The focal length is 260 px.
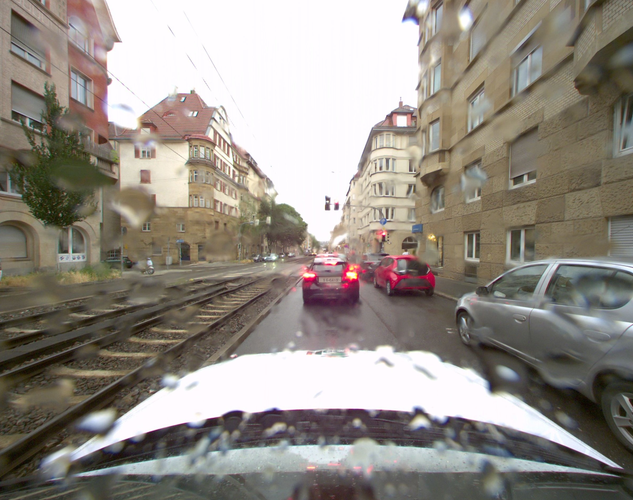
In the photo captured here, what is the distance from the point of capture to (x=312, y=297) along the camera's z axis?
25.0 ft

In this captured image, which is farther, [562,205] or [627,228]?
[562,205]

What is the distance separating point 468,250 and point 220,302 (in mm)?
11329

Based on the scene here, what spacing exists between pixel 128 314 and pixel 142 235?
34.1 meters

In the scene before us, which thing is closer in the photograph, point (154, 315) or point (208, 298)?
point (154, 315)

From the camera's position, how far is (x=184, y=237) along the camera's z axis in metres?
35.1

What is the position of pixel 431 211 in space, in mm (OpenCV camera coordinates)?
(7453, -2466, 16407)

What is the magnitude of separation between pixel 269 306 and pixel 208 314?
1.69m

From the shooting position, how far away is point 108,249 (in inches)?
1460

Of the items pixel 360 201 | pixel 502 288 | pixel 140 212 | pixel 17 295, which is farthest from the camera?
pixel 360 201

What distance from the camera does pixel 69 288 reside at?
1162 centimetres

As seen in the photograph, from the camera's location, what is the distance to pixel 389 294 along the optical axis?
30.2 ft

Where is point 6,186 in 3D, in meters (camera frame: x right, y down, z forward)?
(-18.39, -3.68, 15.85)

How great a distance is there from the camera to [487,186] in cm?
1057

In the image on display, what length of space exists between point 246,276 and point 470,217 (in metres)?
13.0

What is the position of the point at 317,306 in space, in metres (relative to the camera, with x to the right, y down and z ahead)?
(0.06, 1.66, 7.62)

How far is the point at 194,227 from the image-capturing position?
35037 mm

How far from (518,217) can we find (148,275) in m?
20.0

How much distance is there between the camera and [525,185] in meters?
8.49

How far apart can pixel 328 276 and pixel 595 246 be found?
684 cm

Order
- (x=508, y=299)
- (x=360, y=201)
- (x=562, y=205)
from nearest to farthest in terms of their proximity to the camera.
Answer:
(x=508, y=299) → (x=562, y=205) → (x=360, y=201)

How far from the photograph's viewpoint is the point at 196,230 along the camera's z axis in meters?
35.0

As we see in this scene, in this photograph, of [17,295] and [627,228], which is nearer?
[627,228]
